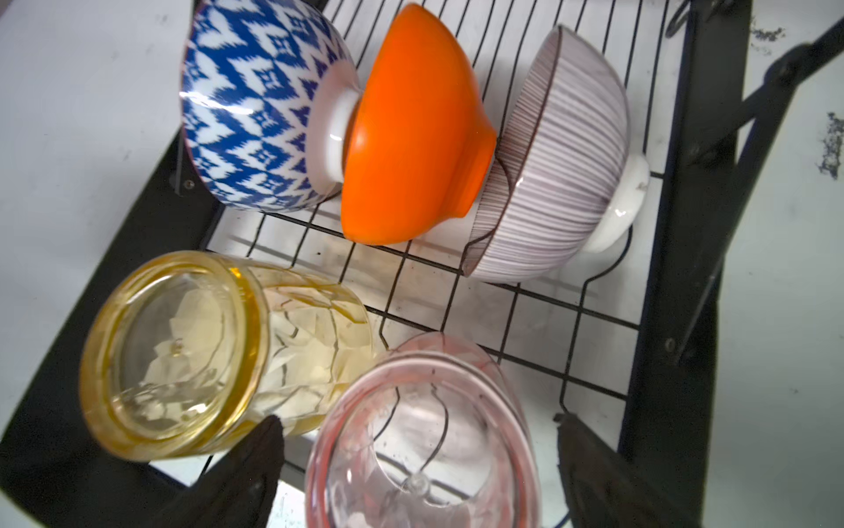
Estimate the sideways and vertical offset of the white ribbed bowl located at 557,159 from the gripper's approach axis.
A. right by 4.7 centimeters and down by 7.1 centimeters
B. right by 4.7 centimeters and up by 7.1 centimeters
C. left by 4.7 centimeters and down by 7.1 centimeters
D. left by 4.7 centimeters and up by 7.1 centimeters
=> B
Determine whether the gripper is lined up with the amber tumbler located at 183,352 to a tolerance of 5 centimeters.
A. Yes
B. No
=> B
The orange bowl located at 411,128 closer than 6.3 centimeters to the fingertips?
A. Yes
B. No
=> B
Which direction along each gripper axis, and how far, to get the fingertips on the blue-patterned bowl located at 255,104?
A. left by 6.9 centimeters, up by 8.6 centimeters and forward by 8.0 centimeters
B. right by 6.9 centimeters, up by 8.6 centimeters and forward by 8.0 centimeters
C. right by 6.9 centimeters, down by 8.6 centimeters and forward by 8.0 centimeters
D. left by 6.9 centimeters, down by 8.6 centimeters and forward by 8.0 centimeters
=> A
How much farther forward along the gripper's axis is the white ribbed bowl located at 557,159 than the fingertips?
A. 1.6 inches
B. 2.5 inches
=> A
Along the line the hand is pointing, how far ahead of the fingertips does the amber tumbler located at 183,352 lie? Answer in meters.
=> 0.013 meters
